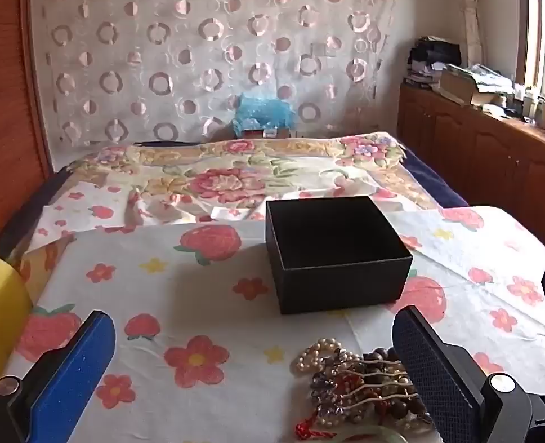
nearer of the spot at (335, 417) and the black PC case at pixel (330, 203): no black PC case visible
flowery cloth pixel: (199, 327)
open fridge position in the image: open fridge not visible
